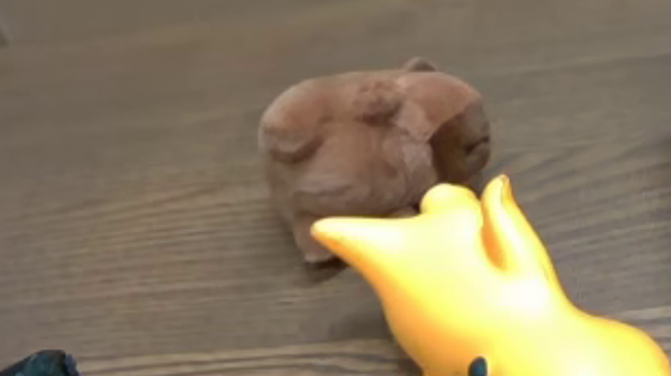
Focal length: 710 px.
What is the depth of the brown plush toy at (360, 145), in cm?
33.4
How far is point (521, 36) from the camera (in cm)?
51.1
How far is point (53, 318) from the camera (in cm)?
34.8
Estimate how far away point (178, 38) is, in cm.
60.7
